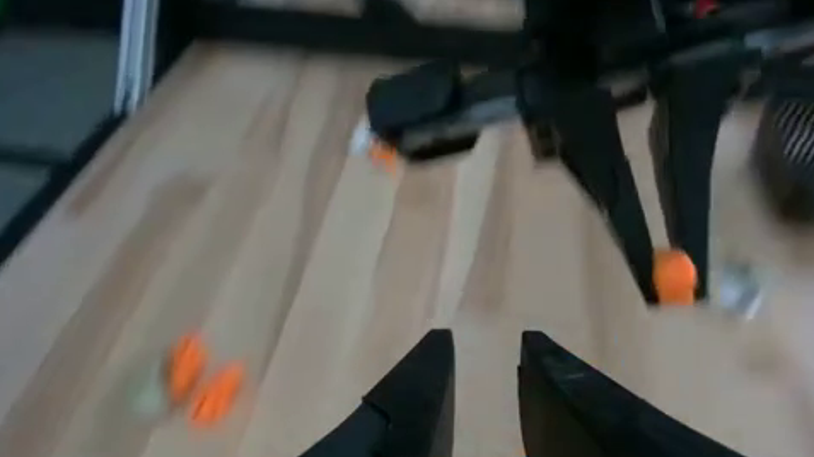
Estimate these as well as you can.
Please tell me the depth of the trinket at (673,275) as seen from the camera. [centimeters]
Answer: 18 cm.
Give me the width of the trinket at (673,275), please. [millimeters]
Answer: 14 mm.
